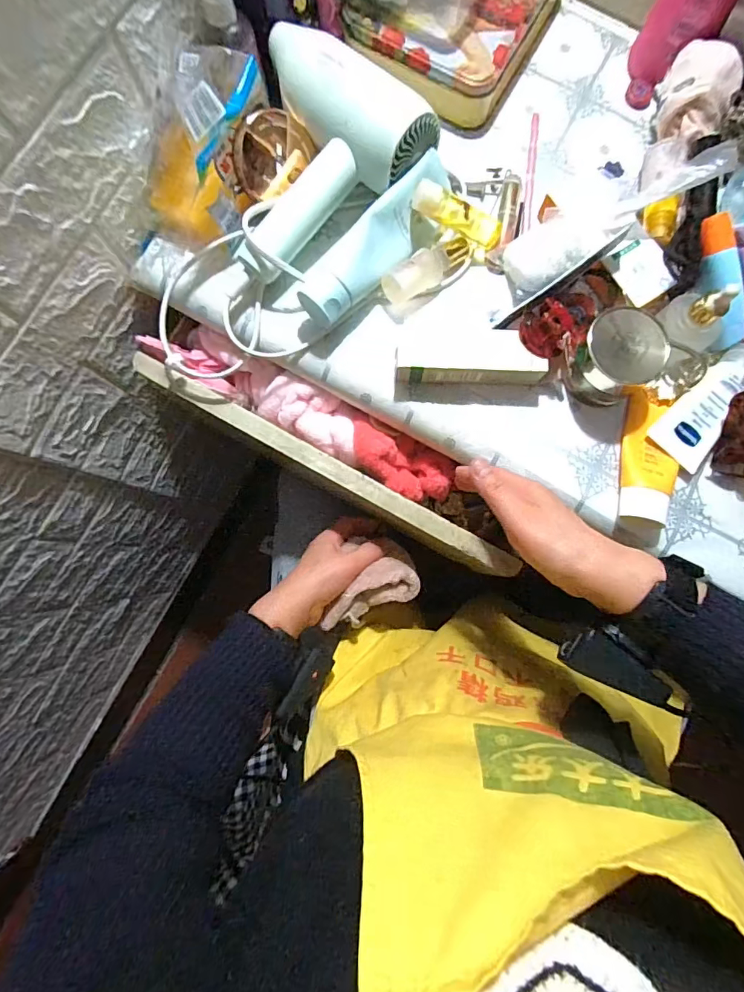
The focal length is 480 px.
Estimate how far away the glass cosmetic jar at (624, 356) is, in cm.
40.0
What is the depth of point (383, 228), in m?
0.390
